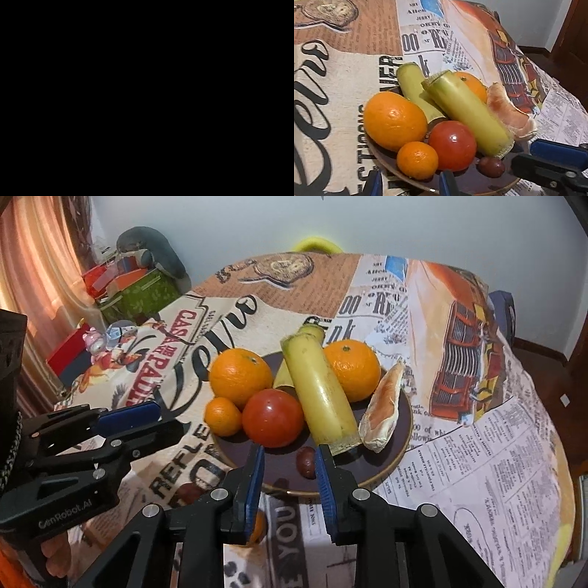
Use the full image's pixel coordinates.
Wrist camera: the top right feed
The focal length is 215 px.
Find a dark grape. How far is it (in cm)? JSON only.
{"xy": [491, 166], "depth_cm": 19.5}
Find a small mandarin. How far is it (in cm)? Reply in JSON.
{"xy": [418, 160], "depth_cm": 16.3}
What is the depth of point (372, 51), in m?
0.356
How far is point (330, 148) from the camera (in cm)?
21.2
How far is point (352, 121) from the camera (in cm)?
24.9
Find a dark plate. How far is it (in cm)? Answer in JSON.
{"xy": [482, 187], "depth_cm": 18.0}
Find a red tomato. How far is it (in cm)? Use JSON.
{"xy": [453, 145], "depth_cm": 18.3}
